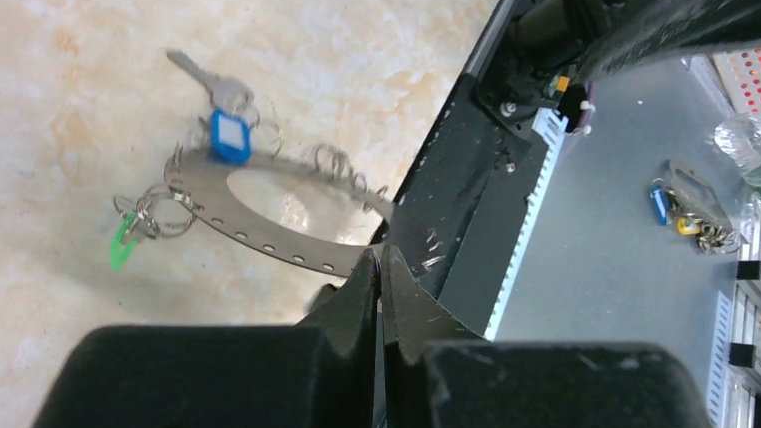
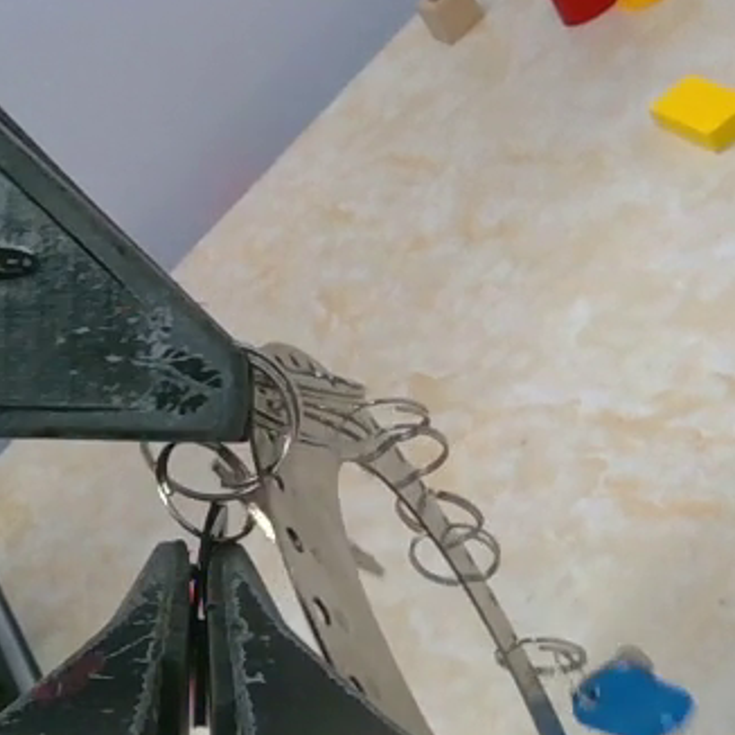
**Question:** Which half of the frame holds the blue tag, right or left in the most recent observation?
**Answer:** right

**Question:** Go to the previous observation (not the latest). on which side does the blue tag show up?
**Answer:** left

